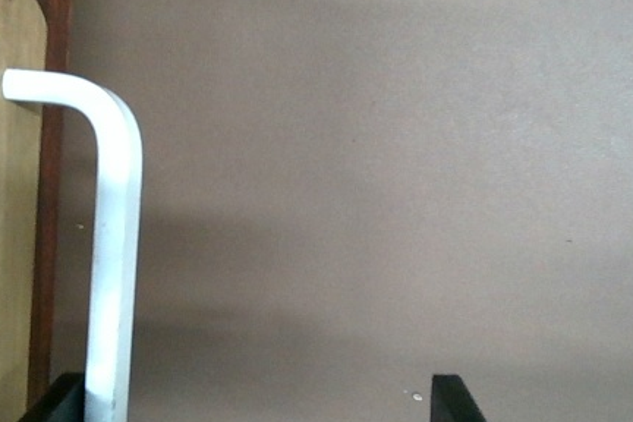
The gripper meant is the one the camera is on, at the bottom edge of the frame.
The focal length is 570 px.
<question>How far are the tips of the gripper jaws from the white handle at pixel (113, 257)?</question>
<answer>approx 0.064 m</answer>
